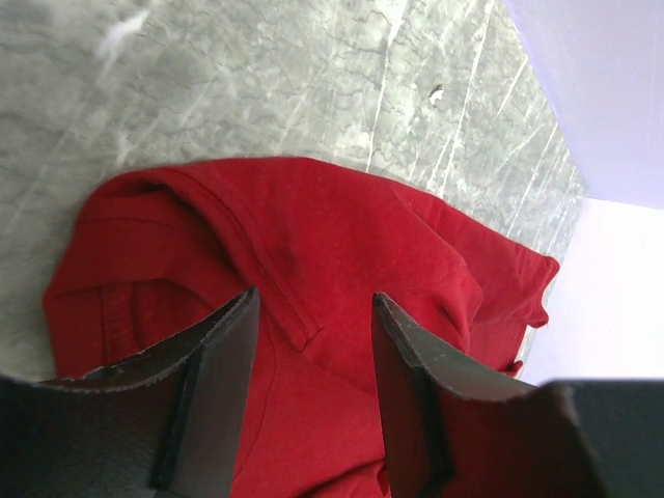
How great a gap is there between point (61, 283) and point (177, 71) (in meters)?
0.08

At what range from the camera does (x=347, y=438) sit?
0.29 meters

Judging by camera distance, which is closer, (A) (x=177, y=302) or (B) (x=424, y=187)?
(A) (x=177, y=302)

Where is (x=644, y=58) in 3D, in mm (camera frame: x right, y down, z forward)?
(245, -151, 314)

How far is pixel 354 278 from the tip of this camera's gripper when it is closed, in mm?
62

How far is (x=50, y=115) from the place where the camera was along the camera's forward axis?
11.3 centimetres

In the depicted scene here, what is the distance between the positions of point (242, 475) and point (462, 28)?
297 millimetres

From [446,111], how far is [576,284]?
61.6 centimetres

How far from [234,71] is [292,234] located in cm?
6.9

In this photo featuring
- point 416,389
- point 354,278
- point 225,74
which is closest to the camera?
point 416,389

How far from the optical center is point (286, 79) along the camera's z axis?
0.17 metres

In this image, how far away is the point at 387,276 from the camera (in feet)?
0.72

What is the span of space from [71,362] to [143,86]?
3.64 inches

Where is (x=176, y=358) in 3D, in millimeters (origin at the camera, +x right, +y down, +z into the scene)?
(-31, 22, 83)

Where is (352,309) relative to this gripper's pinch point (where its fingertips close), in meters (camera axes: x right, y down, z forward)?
(0.017, 0.013, 0.064)

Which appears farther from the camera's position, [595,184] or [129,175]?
[595,184]

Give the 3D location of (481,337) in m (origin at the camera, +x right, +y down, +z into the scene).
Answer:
(0.172, 0.098, 0.460)

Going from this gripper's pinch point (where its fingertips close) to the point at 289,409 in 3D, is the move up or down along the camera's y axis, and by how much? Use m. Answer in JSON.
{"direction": "down", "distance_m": 0.072}

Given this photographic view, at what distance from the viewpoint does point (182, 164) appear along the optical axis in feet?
0.47

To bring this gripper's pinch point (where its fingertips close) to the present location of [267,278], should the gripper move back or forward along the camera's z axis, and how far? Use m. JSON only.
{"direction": "forward", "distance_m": 0.027}

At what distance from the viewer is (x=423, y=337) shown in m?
0.10

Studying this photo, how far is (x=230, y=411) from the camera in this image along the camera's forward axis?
10.8 cm

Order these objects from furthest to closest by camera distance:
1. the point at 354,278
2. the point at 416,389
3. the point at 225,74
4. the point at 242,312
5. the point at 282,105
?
the point at 354,278 → the point at 282,105 → the point at 225,74 → the point at 242,312 → the point at 416,389

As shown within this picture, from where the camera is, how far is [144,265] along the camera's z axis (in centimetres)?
13.2

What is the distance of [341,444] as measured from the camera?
29.0 centimetres

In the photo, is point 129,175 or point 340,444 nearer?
point 129,175

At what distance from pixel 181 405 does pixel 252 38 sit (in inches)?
5.25
